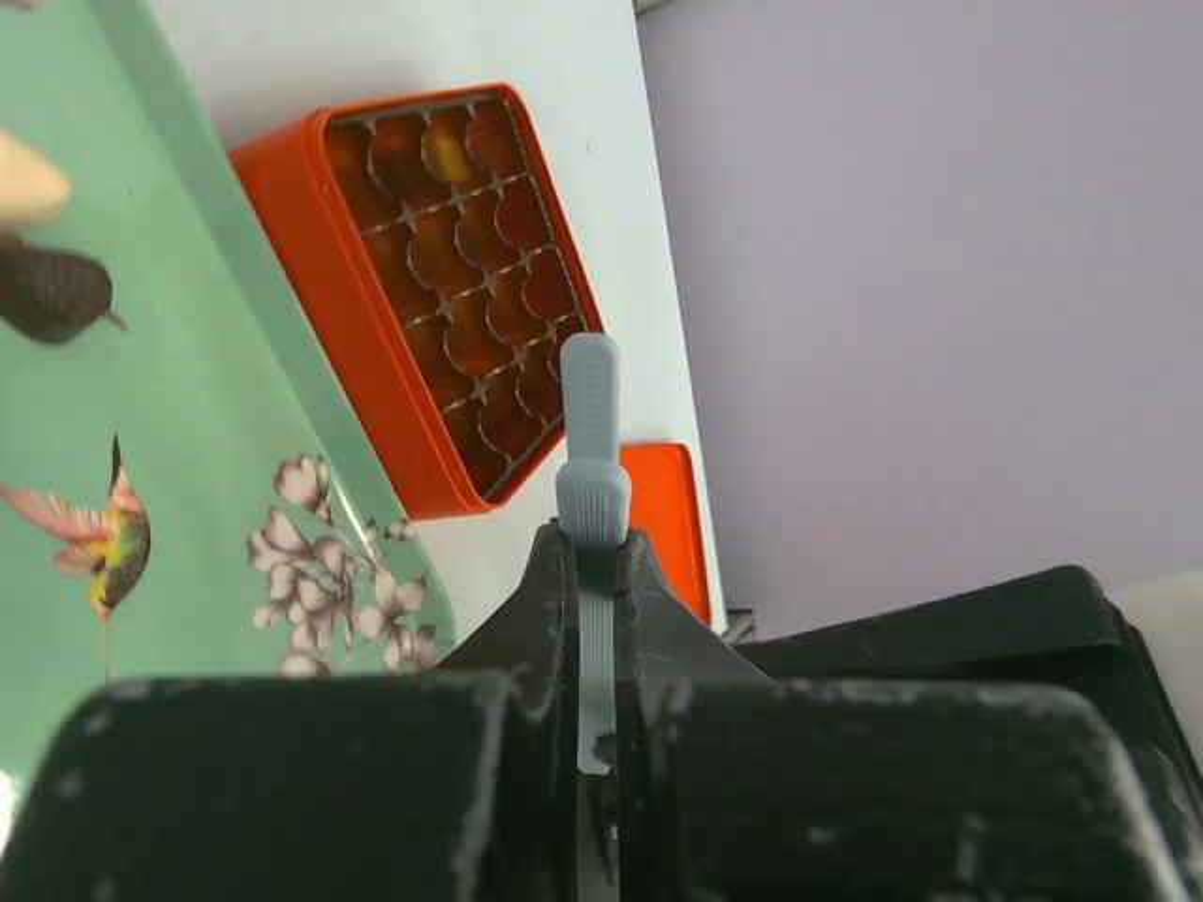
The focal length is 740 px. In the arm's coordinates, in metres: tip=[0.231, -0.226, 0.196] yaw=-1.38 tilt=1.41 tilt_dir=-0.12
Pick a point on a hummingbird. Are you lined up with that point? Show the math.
Hummingbird: at (106, 549)
Spot straight below the gripper: (92, 606)
Offset right in the image ≈ -0.001 m
Offset up in the image ≈ 0.017 m
Image right, in the arm's axes = (cos(yaw), sin(yaw)) = (cos(-1.38), sin(-1.38)) = (0.190, -0.982)
Image up, in the arm's axes = (-sin(yaw), cos(yaw)) = (0.982, 0.190)
Move = offset right · image right + offset up · image up = -0.001 · (0.190, -0.982) + 0.017 · (0.982, 0.190) = (0.017, 0.004) m
Goal = tip + move = (0.231, -0.226) + (0.017, 0.004) = (0.248, -0.222) m
Distance to move = √(0.017² + 0.004²) = 0.017 m
Lined up (within 0.02 m)? 0.017 < 0.02, so yes
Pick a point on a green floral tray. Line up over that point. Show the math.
Green floral tray: at (202, 517)
Spot straight below the gripper: (92, 606)
Offset right in the image ≈ 0.030 m
Offset up in the image ≈ 0.036 m
Image right, in the arm's axes = (cos(yaw), sin(yaw)) = (cos(-1.38), sin(-1.38)) = (0.190, -0.982)
Image up, in the arm's axes = (-sin(yaw), cos(yaw)) = (0.982, 0.190)
Move = offset right · image right + offset up · image up = 0.030 · (0.190, -0.982) + 0.036 · (0.982, 0.190) = (0.041, -0.023) m
Goal = tip + move = (0.231, -0.226) + (0.041, -0.023) = (0.272, -0.249) m
Distance to move = √(0.041² + (-0.023)²) = 0.047 m
Lined up before moving (within 0.02 m)? 0.047 ≥ 0.02, so no
